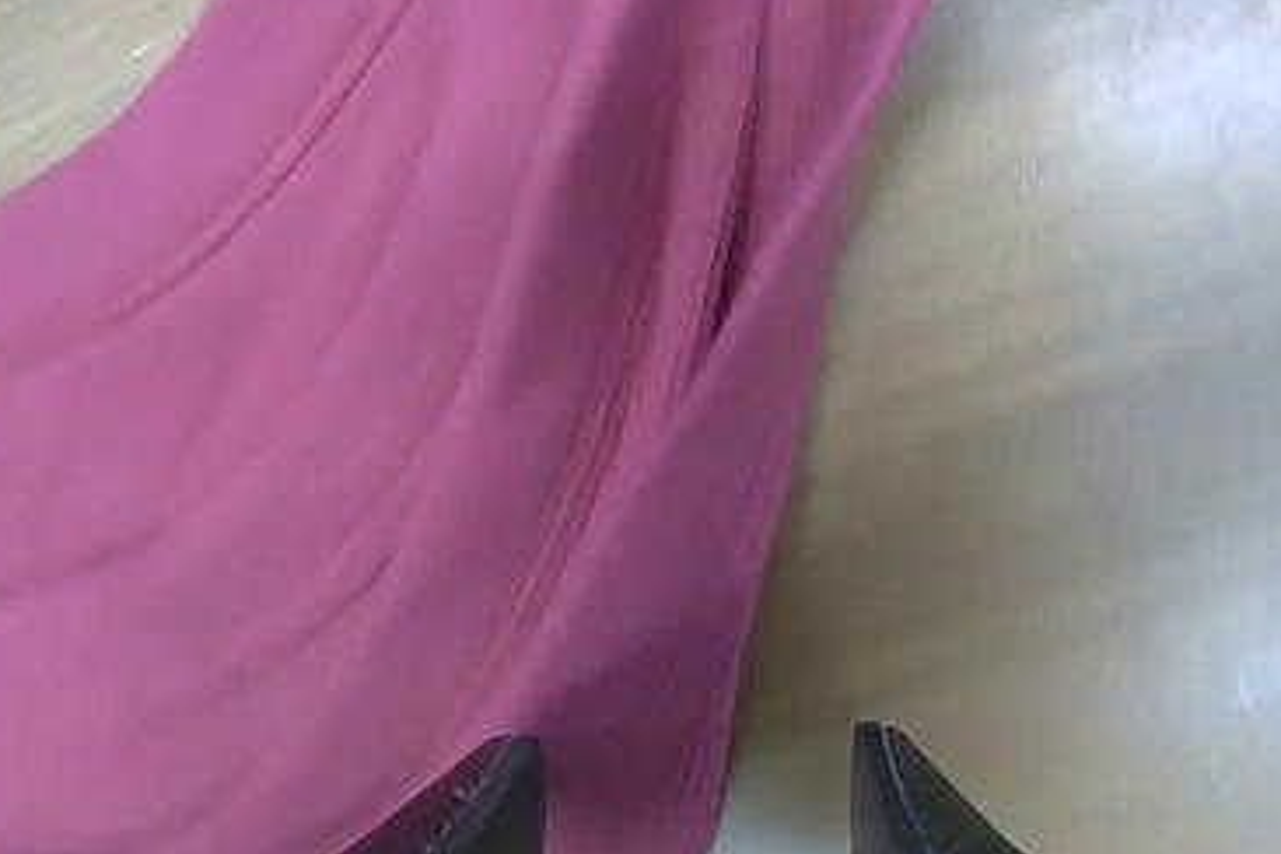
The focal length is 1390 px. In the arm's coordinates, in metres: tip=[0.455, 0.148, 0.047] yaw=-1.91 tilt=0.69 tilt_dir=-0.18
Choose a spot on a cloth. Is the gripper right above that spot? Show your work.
Cloth: pixel (92, 540)
Where the gripper would land: (705, 744)
Error right in the image ≈ -0.073 m
Error up in the image ≈ 0.023 m
Image right, in the arm's axes = (cos(yaw), sin(yaw)) = (cos(-1.91), sin(-1.91)) = (-0.333, -0.943)
Image up, in the arm's axes = (-sin(yaw), cos(yaw)) = (0.943, -0.333)
Move = error right × image right + error up × image up = -0.073 × (-0.333, -0.943) + 0.023 × (0.943, -0.333) = (0.046, 0.061) m
Goal = tip + move = (0.455, 0.148) + (0.046, 0.061) = (0.501, 0.209) m
Length of the move = √(0.046² + 0.061²) = 0.076 m
Lined up (within 0.02 m)? 0.076 ≥ 0.02, so no
